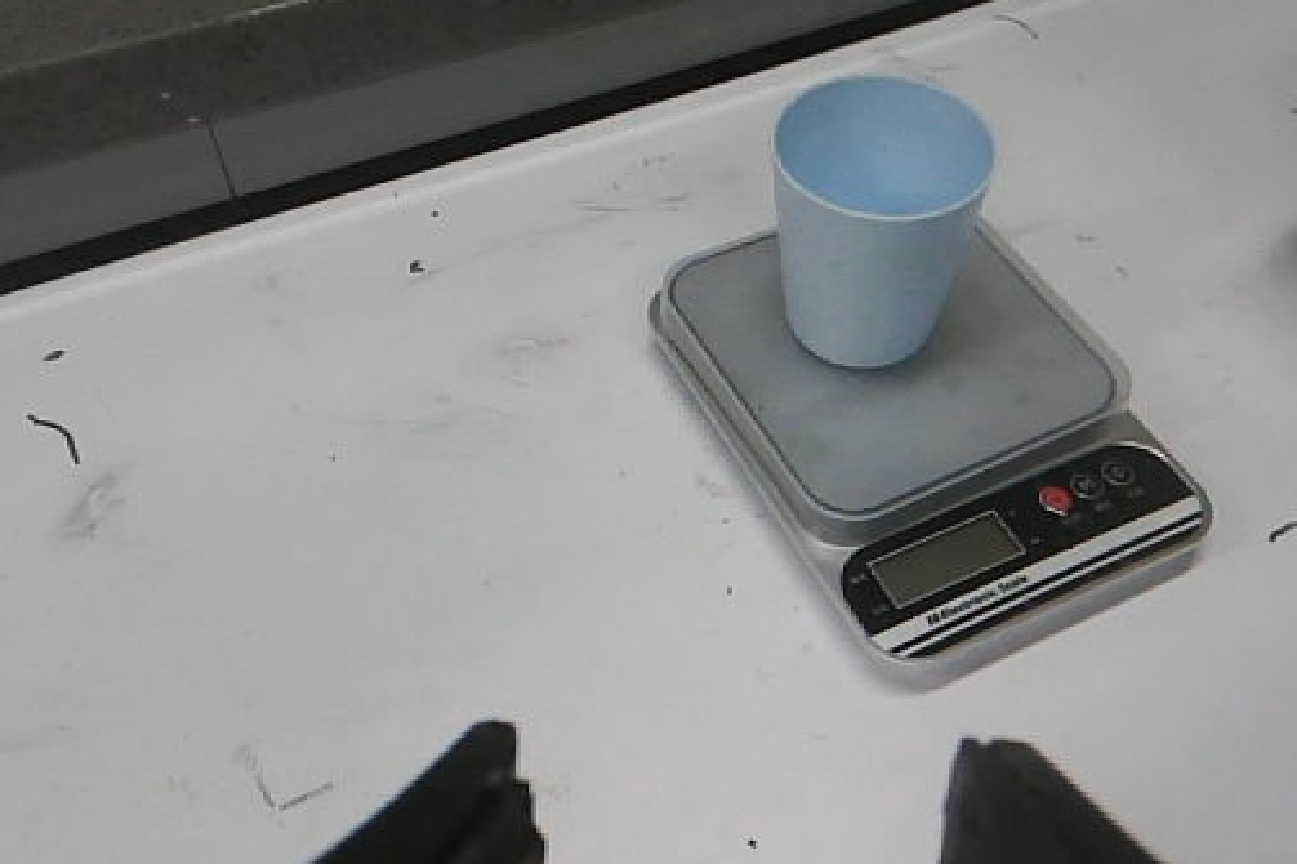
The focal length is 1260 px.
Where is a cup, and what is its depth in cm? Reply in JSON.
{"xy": [883, 161], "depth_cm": 45.7}
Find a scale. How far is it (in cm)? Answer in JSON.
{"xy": [975, 496], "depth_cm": 46.0}
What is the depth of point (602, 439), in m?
0.501
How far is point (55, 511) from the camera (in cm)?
47.0
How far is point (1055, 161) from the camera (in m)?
0.616
